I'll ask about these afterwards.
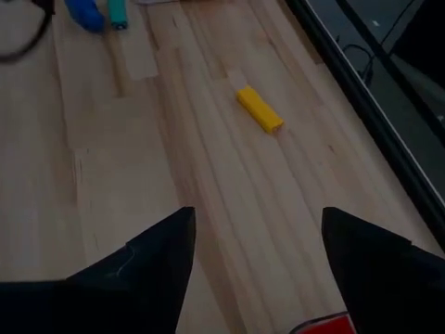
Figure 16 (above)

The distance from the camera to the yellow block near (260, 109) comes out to 40.4 cm.
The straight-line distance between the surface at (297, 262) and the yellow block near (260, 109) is 19.8 cm.
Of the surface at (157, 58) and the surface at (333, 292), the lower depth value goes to the surface at (333, 292).
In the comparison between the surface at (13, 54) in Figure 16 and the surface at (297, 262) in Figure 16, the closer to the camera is the surface at (297, 262) in Figure 16.
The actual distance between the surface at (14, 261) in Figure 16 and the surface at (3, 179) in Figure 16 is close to 10.1 cm.
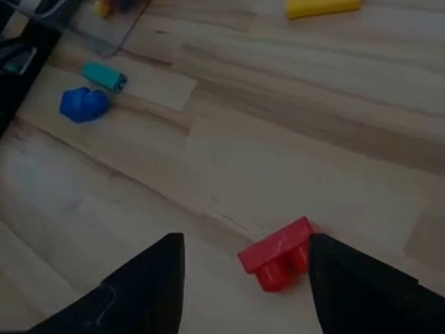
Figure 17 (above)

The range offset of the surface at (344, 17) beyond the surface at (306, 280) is 7.5 cm.
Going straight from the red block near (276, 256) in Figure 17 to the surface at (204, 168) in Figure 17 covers 13.8 cm.
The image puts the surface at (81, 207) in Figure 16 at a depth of 34.9 cm.
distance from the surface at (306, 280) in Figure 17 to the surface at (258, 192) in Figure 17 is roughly 9.2 cm
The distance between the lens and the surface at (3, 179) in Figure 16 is 36.0 cm.
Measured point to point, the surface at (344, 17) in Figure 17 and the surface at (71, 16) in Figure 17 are 44.0 cm apart.
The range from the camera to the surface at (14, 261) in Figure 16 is 32.0 cm.
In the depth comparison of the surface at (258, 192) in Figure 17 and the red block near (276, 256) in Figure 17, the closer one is the red block near (276, 256) in Figure 17.
